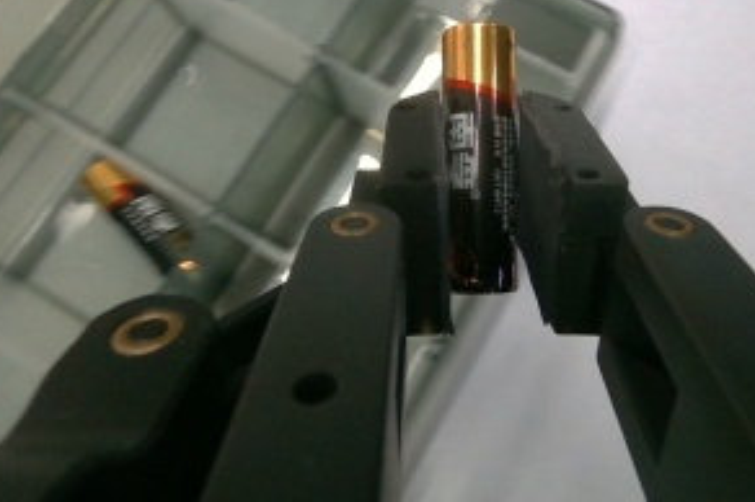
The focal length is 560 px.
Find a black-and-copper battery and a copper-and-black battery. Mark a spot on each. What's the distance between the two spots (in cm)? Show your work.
Black-and-copper battery: pixel (479, 42), depth ≈ 9.7 cm
Copper-and-black battery: pixel (140, 210), depth ≈ 16.2 cm
Difference in the image plane ≈ 9.9 cm
Depth difference = 16.2 − 9.7 = 6.5 cm
Straight-line distance = √(difference in the image plane² + depth difference²) = √(9.9² + 6.5²) = 11.8 cm
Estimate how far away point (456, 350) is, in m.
0.168
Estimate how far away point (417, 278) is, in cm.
8.6
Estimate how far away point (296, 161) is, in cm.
16.8
